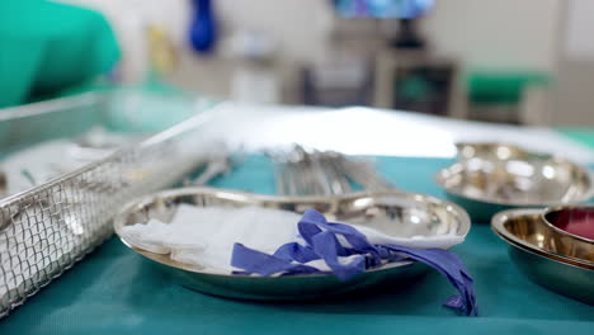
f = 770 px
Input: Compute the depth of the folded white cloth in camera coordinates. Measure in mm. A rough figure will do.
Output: 523
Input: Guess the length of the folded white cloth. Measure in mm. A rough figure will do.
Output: 225
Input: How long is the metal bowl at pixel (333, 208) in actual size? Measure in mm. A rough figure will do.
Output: 245
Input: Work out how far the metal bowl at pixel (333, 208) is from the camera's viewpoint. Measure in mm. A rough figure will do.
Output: 572
